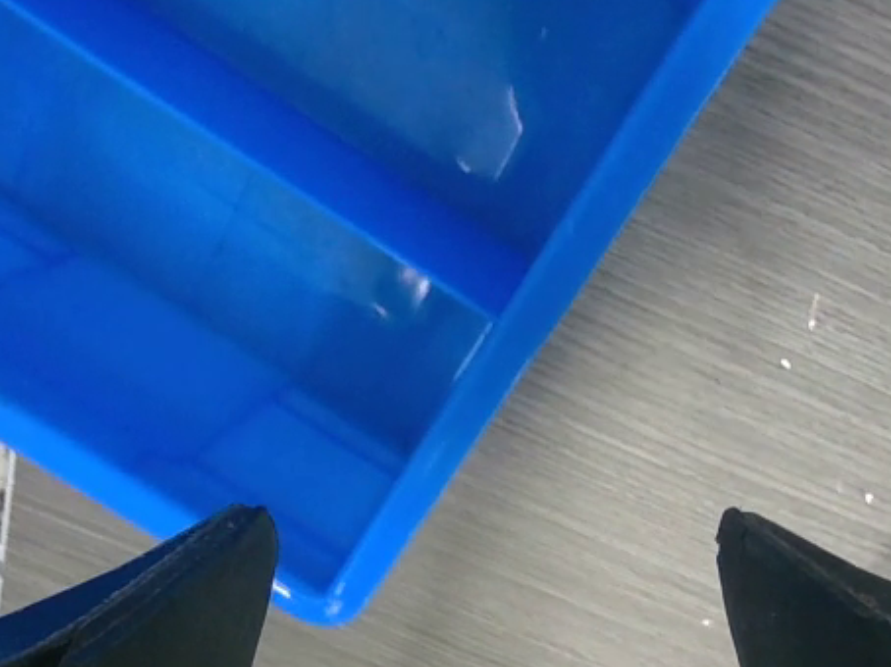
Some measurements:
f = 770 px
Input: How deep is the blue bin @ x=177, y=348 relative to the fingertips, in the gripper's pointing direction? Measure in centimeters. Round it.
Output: 10
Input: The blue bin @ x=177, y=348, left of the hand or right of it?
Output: left
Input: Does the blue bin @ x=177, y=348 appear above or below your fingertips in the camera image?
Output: above
